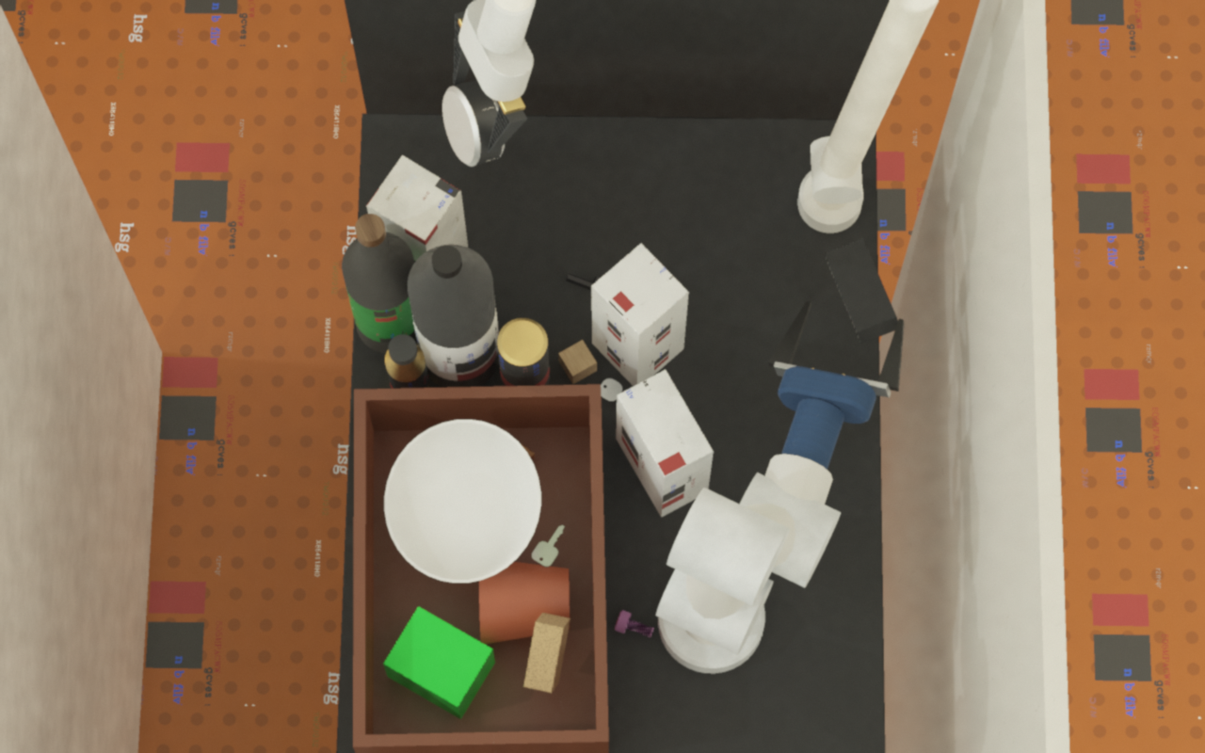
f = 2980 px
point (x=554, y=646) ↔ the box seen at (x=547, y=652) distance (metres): 0.01
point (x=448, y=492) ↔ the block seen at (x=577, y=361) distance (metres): 0.21
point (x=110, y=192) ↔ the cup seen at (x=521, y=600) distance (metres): 1.47
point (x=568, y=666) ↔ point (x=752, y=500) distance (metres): 0.32
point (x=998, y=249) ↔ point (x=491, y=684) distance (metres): 0.72
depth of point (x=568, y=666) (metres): 3.17
